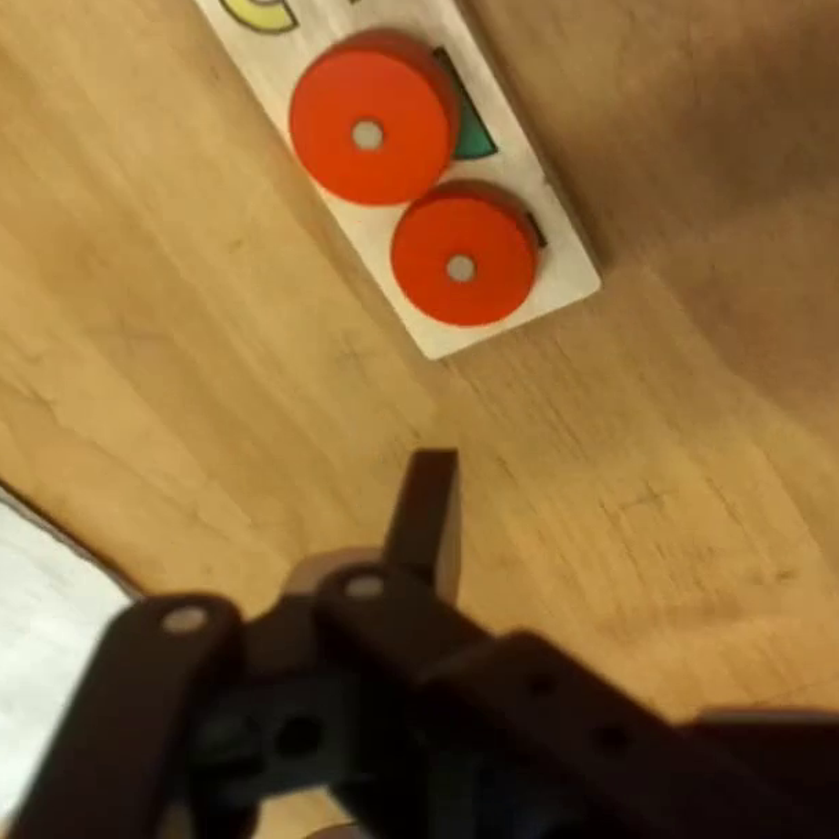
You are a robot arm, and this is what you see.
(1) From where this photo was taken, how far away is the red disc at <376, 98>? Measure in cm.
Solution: 22 cm
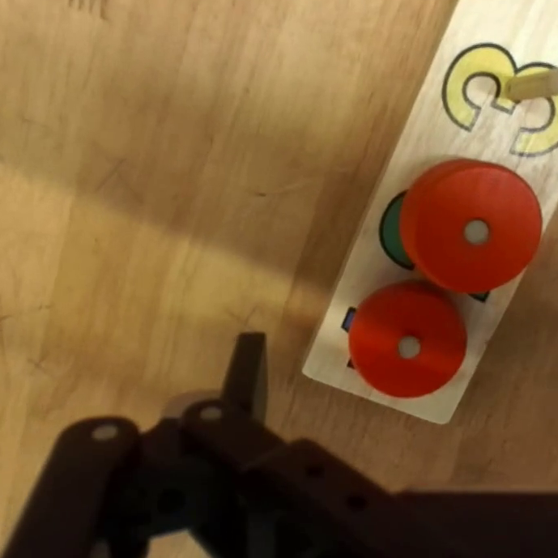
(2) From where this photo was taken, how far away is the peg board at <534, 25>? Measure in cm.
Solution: 17 cm
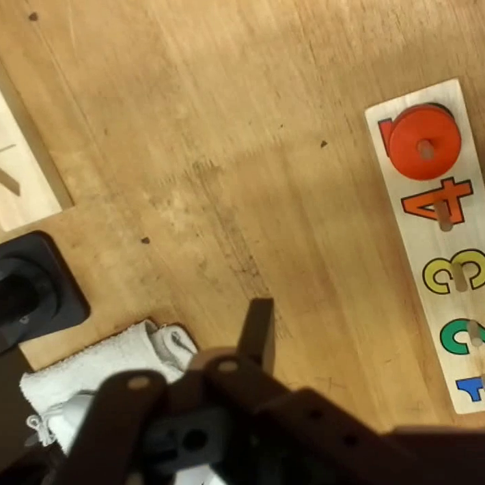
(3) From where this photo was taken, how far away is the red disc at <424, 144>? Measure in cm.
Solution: 29 cm
